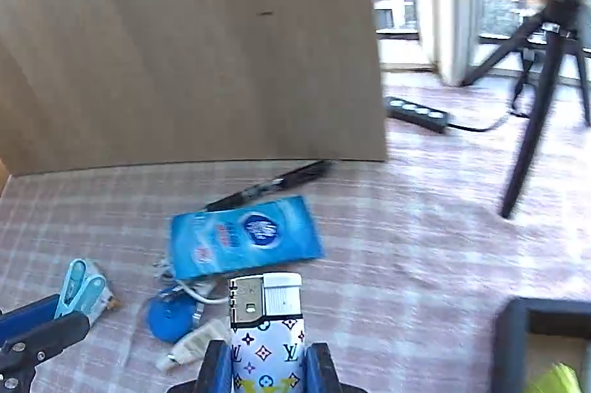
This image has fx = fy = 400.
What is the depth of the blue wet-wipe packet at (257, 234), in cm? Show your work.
Actual size ≈ 12.3 cm
Edges: (170, 249), (314, 225)
Apparent size = √((314 - 170)² + (249 - 225)²) = 146 px
Depth = focal length × actual size / apparent size = 400 × 12.3 / 146 = 33.7 cm
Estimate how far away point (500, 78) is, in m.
0.36
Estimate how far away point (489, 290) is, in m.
0.27
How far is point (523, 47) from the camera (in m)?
0.24
